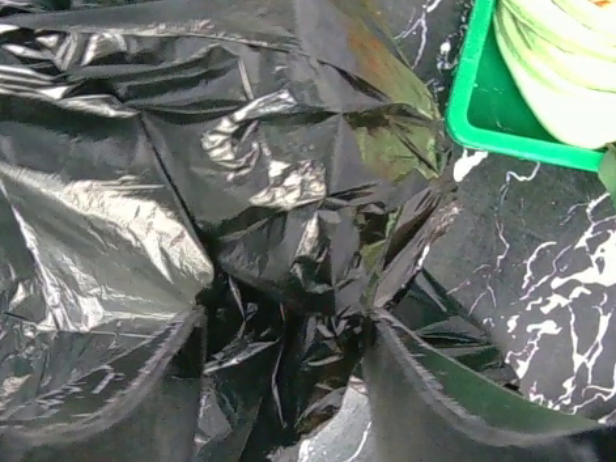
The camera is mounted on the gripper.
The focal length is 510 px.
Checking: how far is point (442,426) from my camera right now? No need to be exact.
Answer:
7 centimetres
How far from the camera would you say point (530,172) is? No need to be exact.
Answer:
38 centimetres
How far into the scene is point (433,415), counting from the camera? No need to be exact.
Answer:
7 centimetres
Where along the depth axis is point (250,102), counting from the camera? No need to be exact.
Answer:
11 centimetres
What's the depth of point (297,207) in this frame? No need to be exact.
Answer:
11 centimetres
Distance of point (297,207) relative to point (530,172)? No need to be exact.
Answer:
31 centimetres
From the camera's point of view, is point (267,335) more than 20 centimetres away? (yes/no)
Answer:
No
